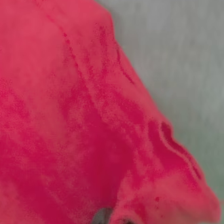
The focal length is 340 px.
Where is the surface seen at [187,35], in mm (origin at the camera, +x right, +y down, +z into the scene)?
(29, -29, 134)

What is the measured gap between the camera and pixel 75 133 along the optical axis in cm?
12.2

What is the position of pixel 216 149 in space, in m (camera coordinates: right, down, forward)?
(0.040, 0.015, 0.127)

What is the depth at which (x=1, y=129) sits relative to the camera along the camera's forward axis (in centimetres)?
12.0

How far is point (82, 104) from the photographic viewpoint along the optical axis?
124 mm

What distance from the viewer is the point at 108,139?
0.12m

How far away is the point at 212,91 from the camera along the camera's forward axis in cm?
13.1

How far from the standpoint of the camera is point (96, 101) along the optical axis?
12.3 cm

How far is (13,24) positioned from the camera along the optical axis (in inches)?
5.06

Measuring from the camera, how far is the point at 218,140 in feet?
0.42

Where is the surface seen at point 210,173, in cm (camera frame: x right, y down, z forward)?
(3.8, 2.4, 12.6)

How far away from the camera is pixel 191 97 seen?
13.0 cm

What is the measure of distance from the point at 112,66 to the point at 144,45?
0.052 feet
